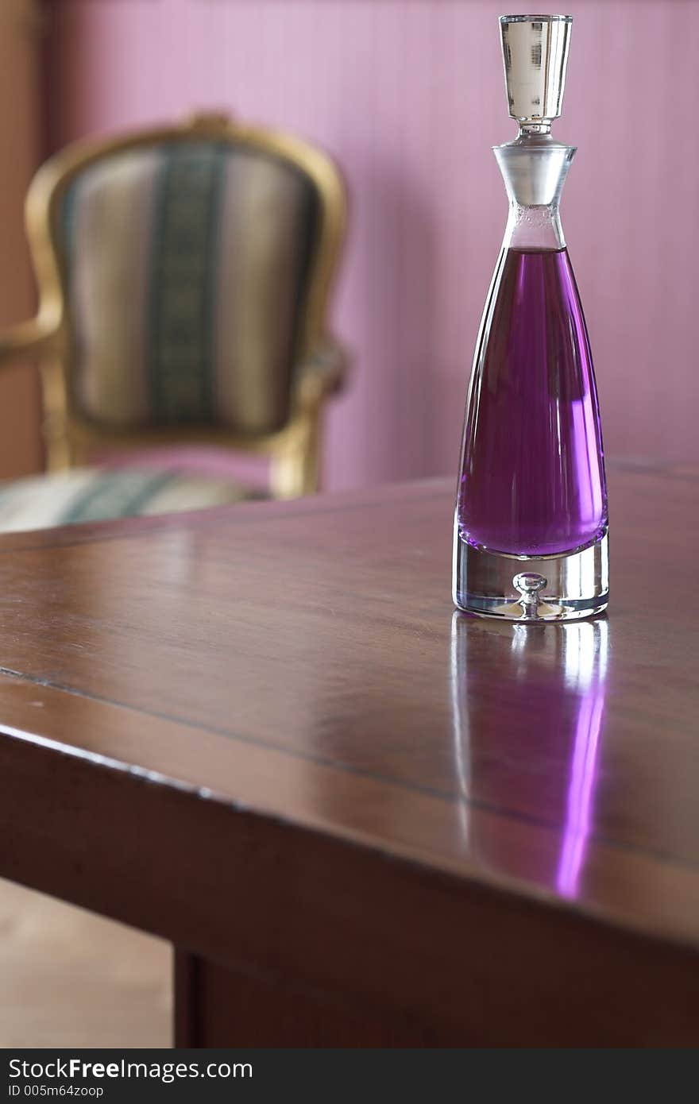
The length of the decanter base is what? No need to be exact. Say it as you would aloud.
Answer:
Nine centimetres
How broad is the purple liquid? No need to be exact. Say it as you would aloud.
Answer:
Seven centimetres
How do the purple liquid and the decanter neck compare in size? Which is bigger?
Answer:
The purple liquid
Looking at this picture, how long is the glass decanter? No need to be exact. Say it as you would aloud.
Answer:
Thirty-four centimetres
Which of these is closer to the viewer: the striped cushion seen at (187, 285) or the purple liquid?
Answer:
The purple liquid
